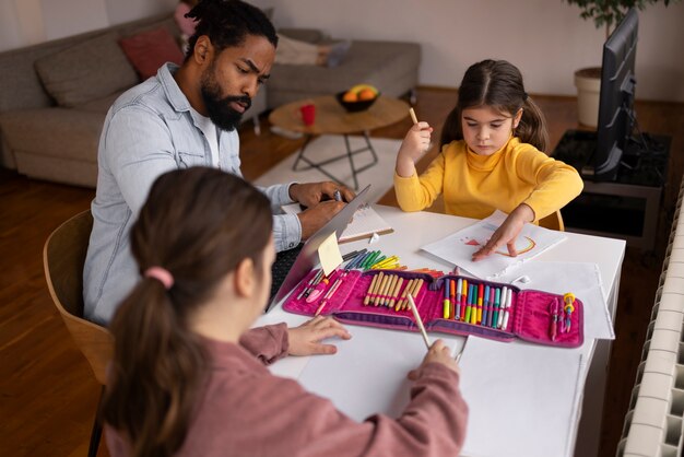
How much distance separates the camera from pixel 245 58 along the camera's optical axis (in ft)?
5.52

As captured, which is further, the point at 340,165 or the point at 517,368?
the point at 340,165

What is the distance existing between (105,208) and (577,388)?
110 centimetres

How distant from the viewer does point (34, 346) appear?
8.67 ft

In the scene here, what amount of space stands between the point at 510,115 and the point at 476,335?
0.82m

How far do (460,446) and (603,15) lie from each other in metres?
3.99

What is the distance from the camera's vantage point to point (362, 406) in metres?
1.17

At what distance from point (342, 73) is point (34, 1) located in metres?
2.00

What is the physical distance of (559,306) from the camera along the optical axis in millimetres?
1408

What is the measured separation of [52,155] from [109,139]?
2663mm

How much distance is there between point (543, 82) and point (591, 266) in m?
4.10

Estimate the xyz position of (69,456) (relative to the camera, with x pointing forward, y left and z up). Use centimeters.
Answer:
(211, 80, -67)

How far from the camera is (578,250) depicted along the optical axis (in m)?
1.66

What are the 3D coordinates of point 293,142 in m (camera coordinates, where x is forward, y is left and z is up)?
(4.72, 0.32, 0.56)

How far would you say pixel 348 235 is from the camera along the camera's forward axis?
1.78 meters

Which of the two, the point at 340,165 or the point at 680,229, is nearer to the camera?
the point at 680,229

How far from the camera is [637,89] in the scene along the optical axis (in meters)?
5.18

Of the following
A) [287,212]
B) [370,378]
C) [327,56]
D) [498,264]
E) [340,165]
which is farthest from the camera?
[327,56]

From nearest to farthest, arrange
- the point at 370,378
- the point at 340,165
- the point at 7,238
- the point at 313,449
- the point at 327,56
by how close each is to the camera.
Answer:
1. the point at 313,449
2. the point at 370,378
3. the point at 7,238
4. the point at 340,165
5. the point at 327,56

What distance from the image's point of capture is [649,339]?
155cm

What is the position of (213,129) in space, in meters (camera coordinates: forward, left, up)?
(1.88, 0.34, 0.26)

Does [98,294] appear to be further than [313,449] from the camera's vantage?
Yes

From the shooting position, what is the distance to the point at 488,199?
2.04 m
